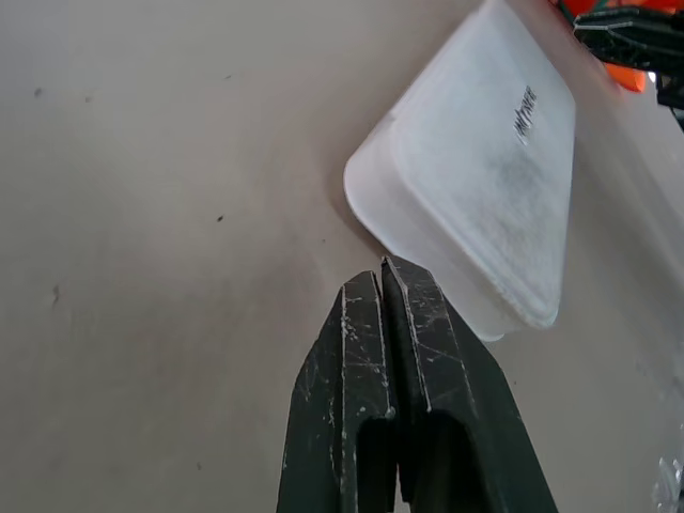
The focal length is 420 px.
<question>The surface at column 120, row 231 from the surface at column 531, row 248, distance, in inches? Roughly is fine. Leave out the unit.</question>
<answer>5</answer>
<question>What distance separates the surface at column 64, row 95 from the camera, in inches? Roughly is fine. Leave out the unit.</question>
<answer>4</answer>
<question>What's the range from the camera to the surface at column 437, row 266, in inches? Roughly is fine. Leave out the unit.</question>
<answer>5</answer>
<question>Check if the surface at column 282, row 188 is closer to camera than the surface at column 120, row 231. Answer yes or no.</question>
<answer>no</answer>
<question>Can you tell if the surface at column 531, row 248 is closer to the camera than the surface at column 35, row 302? Answer yes or no.</question>
<answer>no</answer>
